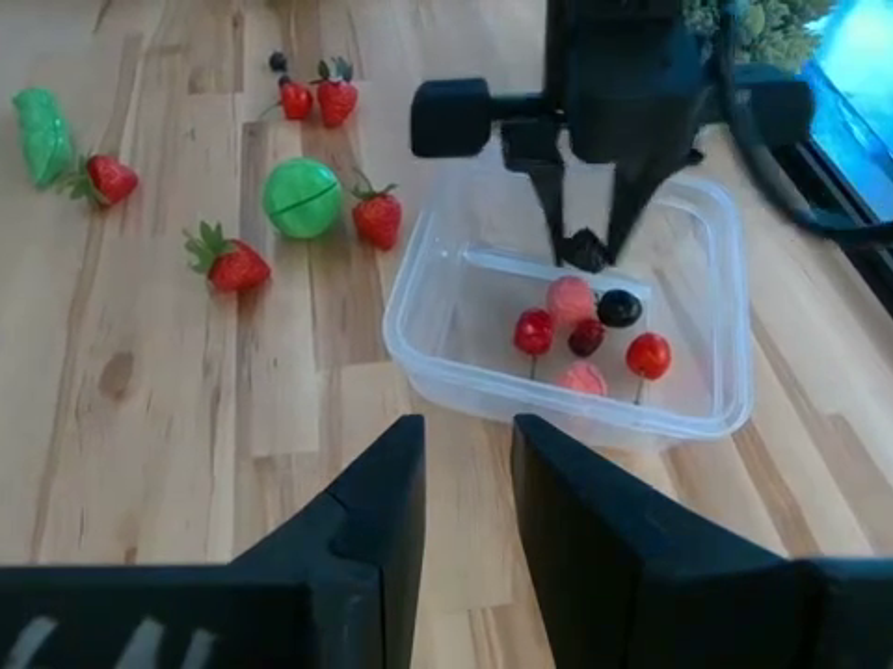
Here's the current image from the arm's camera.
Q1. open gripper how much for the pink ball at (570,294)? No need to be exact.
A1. 28 millimetres

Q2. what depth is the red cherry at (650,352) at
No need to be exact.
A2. 337 millimetres

